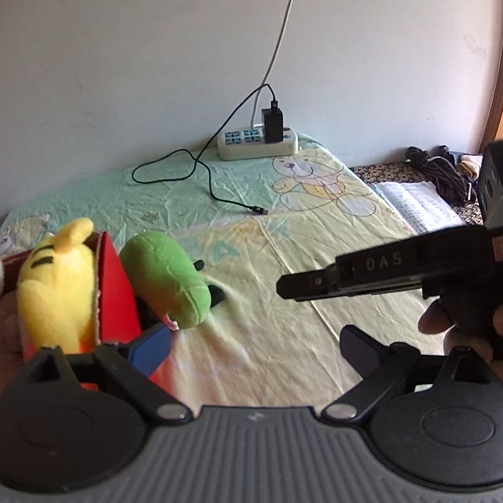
Which border of the image, right or left, is nearer to the green plush? left
To tow the green plush farther from the power strip, which way should the robot drag it, right or left? left
If both were the same real size, which would look bigger in the photo: the power strip or the green plush? the green plush
If the true camera distance of the power strip were mistakenly recorded as the distance of the green plush, would the recorded value for the green plush be too high or too low? too high
Plotting raw top-origin pixel (x, y) centers on a standard y-up chart, which point sits nearer the chart's bottom, the power strip or the green plush? the power strip
